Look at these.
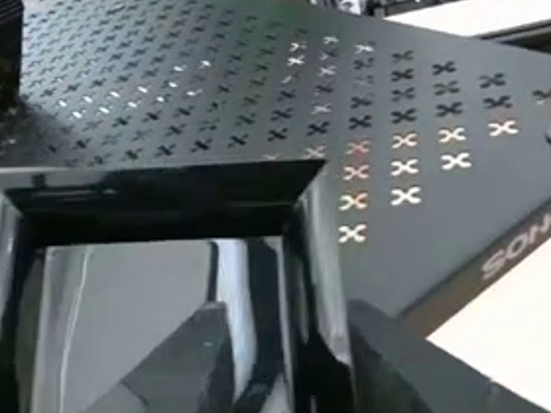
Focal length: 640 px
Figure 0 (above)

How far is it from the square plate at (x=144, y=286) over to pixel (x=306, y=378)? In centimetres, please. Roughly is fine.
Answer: 3cm
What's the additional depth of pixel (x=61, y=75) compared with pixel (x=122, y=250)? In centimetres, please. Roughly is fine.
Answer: 14cm
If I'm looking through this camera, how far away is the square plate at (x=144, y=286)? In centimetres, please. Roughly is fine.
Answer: 11cm
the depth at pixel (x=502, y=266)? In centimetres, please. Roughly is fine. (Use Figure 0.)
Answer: 13cm
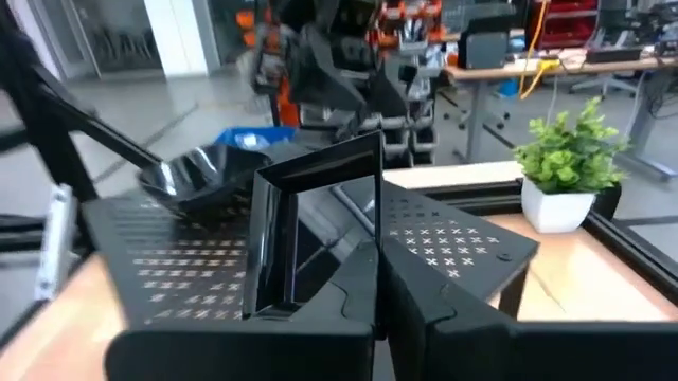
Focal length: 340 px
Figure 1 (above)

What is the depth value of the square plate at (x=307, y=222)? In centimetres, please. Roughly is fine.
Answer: 14cm
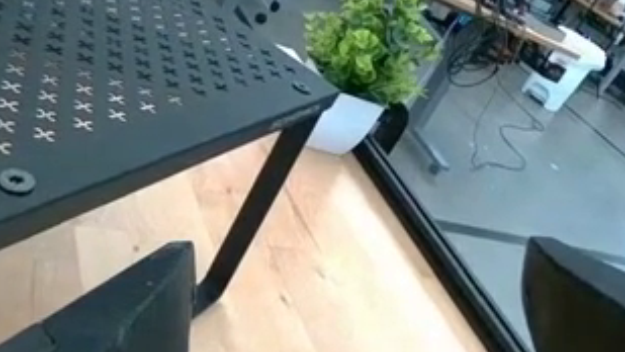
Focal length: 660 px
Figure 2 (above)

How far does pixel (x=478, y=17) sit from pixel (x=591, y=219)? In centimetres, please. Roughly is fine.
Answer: 149cm
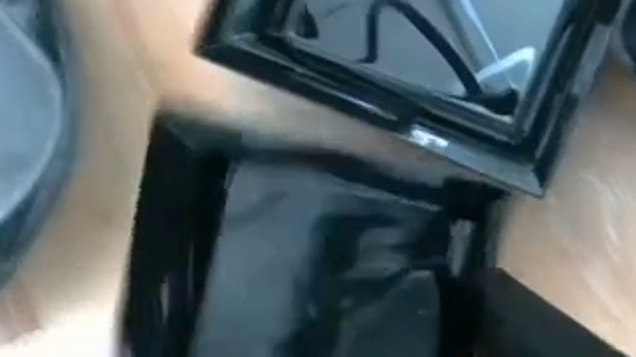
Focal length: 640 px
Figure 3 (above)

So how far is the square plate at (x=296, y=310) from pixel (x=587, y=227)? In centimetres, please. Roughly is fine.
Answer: 5cm
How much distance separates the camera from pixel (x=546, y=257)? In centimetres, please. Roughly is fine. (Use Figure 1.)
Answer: 43cm
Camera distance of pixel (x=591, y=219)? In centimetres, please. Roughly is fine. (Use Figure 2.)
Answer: 351cm
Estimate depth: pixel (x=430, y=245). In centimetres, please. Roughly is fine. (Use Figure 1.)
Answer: 23cm
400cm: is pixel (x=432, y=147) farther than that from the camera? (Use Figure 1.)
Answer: no
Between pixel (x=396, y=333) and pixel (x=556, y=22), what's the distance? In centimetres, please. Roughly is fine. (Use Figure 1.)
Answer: 408cm
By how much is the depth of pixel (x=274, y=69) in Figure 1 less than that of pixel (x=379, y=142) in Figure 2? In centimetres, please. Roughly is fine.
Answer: 41cm
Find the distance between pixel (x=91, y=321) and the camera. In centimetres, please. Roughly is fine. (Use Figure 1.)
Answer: 38cm
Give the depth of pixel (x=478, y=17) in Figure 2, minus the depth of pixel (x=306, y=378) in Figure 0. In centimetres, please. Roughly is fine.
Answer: 251cm
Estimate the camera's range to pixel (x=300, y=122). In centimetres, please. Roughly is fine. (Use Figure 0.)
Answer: 18cm
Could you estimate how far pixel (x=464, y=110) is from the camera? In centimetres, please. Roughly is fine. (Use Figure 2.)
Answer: 397cm
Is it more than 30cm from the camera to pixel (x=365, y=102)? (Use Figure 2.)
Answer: yes
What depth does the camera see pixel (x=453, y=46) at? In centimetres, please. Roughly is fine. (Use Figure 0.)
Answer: 20cm
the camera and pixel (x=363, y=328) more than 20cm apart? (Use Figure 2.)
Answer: yes
